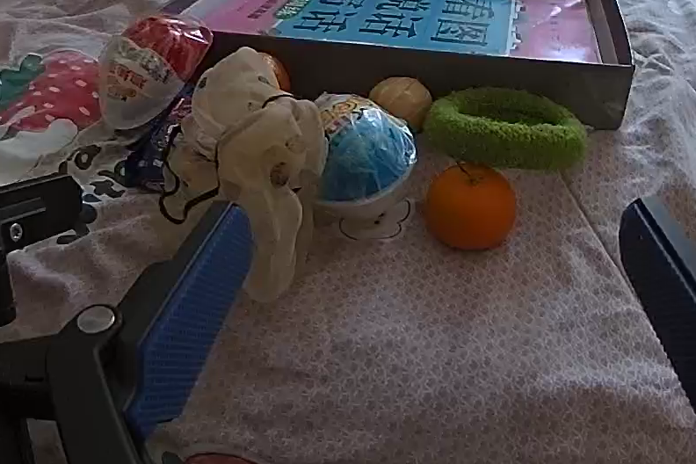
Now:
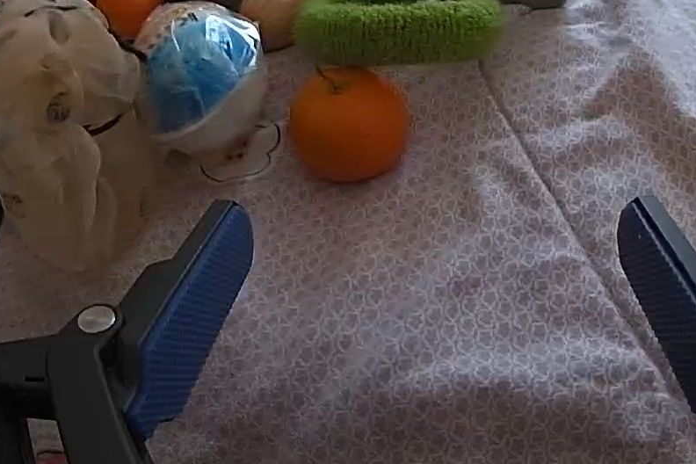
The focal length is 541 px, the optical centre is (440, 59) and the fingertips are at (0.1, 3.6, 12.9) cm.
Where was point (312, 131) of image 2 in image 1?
[450, 211]
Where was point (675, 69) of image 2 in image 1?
out of view
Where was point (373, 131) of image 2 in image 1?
[495, 215]
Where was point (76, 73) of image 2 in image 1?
[305, 152]
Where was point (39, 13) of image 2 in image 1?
[282, 100]
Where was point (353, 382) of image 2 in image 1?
[498, 387]
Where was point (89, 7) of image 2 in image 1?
[298, 97]
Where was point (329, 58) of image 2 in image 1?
[464, 157]
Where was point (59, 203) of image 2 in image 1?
[275, 250]
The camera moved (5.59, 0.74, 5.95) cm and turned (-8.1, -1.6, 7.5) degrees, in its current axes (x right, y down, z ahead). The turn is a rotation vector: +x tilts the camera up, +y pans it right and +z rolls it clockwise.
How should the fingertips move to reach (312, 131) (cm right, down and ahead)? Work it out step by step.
Same point in image 1: (450, 211)
Lens distortion: small
With the camera's turn undone = (450, 211) rotated by (8.1, 1.6, -7.5) degrees = (479, 128)
Shift in x = 479 - 312 = 167 px
Pixels from centre = 479 - 440 = 39 px
Depth = (focal length · move right - pixels from centre · move ahead) / shift = (541 · 5.59 - 39 · 5.95) / 167 = (3024.19 - 232.05) / 167 = 2792.14 / 167 = 16.7 cm
Right of the camera = (x - centre x) · depth / focal length = (312 - 440) · 16.7 / 541 = -4.0 cm
Down from the camera = (y - centre y) · depth / focal length = (131 - 59) · 16.7 / 541 = 2.2 cm
Offset = (right, down, depth) - fingertips = (-4.0, 2.2, 16.7) - (0.1, 3.6, 12.9) = (-4.1, -1.4, 3.8) cm
If I closed now, would that point be between the fingertips? no
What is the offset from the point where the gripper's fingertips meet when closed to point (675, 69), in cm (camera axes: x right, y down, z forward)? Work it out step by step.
Same point in image 1: out of view, so can't triangulate
Depth ≈ 17.5 cm
Right of the camera ≈ 8.2 cm
Down from the camera ≈ 0.3 cm
Offset = (right, down, depth) - fingertips = (8.2, 0.3, 17.5) - (0.1, 3.6, 12.9) = (8.1, -3.3, 4.6) cm
If I closed now, would that point be between the fingertips? no
